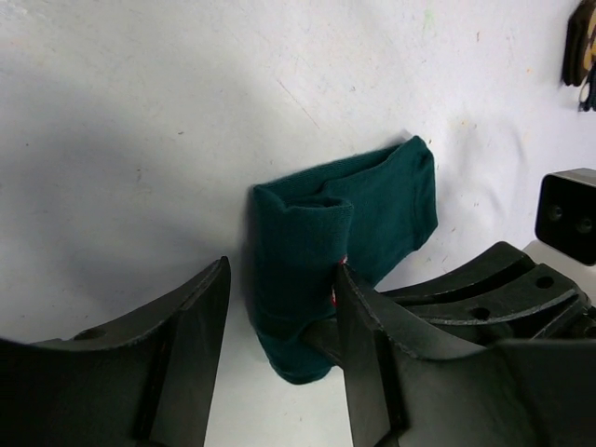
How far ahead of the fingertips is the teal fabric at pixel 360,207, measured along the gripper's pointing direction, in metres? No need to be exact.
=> about 0.05 m
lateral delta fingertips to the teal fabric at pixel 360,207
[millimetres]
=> right by 40 mm
